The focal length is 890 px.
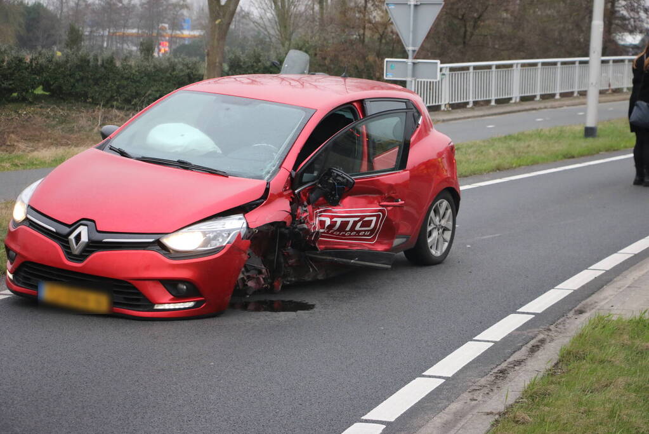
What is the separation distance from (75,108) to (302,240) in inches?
794

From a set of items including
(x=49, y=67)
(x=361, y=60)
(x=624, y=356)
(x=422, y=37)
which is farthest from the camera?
(x=361, y=60)

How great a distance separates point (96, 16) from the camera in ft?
100

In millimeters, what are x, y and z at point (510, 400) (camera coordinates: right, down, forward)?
(950, 937, 4539)

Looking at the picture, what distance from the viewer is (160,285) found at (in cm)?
545

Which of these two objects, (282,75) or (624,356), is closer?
(624,356)

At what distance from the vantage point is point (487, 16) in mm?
31344

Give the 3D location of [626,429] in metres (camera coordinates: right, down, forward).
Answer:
(1.38, 0.97, 4.05)

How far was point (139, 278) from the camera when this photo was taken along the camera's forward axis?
17.6 ft

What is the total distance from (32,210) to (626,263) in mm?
5319

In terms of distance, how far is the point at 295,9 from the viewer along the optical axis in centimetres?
3831

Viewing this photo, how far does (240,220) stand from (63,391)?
1.69 meters

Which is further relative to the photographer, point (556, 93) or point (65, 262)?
point (556, 93)

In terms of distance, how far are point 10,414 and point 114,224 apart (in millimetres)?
1563

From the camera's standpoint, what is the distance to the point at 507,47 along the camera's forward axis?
1296 inches

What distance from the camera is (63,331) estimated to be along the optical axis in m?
5.46

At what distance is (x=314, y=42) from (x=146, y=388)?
88.9 ft

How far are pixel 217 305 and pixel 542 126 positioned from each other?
1796 centimetres

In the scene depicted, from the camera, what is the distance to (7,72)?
78.1 ft

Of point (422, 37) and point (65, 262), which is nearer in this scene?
point (65, 262)

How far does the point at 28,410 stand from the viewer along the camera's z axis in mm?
4227

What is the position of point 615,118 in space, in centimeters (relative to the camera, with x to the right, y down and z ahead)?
(804, -272, 2453)

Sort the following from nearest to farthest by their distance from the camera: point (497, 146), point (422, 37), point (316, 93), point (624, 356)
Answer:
point (624, 356), point (316, 93), point (422, 37), point (497, 146)
